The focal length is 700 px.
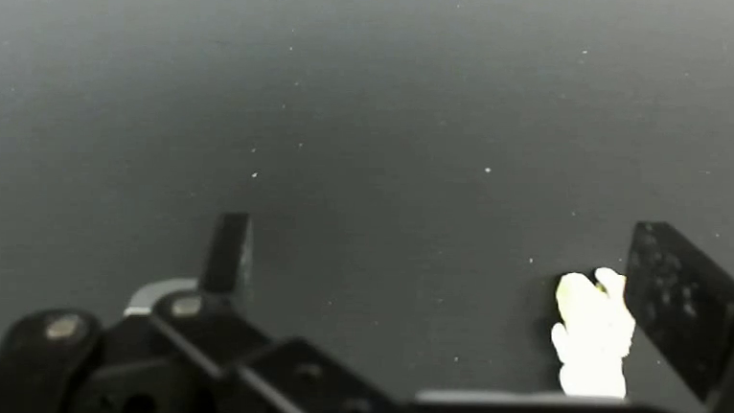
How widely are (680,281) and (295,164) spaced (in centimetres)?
23.8

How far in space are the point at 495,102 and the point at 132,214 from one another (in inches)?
7.68

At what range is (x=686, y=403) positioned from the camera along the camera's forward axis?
0.45 metres

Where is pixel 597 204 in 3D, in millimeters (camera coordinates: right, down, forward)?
(122, -2, 387)

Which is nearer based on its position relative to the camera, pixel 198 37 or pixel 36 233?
pixel 198 37

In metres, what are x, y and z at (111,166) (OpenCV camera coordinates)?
(-0.130, -0.020, 0.347)

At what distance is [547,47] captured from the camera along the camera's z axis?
13.80 inches

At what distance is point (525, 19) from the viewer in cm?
34.3

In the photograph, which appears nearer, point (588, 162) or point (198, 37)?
point (198, 37)

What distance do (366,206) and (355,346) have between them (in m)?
0.09

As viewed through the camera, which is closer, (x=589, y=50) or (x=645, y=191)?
(x=589, y=50)

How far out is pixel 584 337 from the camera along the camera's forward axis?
39.5cm

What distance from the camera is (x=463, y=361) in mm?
417

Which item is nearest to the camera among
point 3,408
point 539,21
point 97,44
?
point 3,408

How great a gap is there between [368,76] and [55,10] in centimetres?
15.2

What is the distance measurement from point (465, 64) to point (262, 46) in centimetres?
10.0

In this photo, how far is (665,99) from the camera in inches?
14.50

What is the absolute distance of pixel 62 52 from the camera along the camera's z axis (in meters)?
0.32

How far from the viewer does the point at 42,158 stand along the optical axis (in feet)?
1.12

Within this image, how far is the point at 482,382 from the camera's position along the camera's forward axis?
1.391 ft

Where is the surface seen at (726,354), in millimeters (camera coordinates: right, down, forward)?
(64, 26, 134)

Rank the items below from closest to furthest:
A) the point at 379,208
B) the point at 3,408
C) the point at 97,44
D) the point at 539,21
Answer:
the point at 3,408 < the point at 97,44 < the point at 539,21 < the point at 379,208

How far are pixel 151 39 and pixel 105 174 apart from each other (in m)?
0.07
